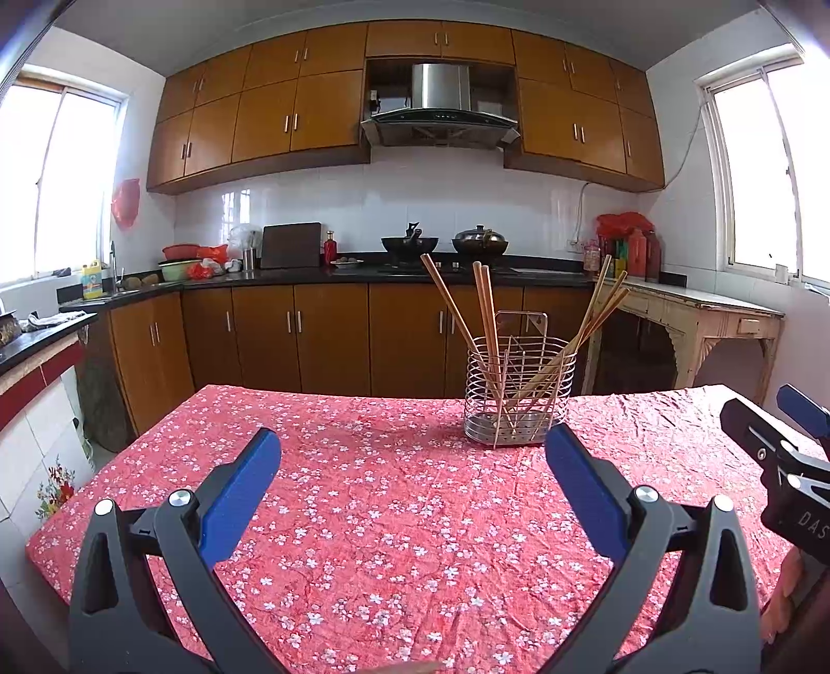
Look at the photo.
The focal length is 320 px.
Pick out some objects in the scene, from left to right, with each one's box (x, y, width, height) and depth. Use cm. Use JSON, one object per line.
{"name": "red plastic bag", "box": [187, 263, 27, 16], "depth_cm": 171.1}
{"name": "red plastic bag", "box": [197, 244, 32, 21], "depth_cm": 186.6}
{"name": "red bottle", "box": [323, 231, 15, 34], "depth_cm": 191.3}
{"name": "stainless steel range hood", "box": [361, 64, 158, 85], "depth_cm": 138.2}
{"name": "black wok", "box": [381, 237, 58, 25], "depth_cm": 162.5}
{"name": "black wok", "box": [452, 238, 56, 25], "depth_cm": 165.4}
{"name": "red plastic bag", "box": [597, 212, 57, 27], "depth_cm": 180.4}
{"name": "red bottle", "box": [626, 229, 21, 50], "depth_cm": 164.3}

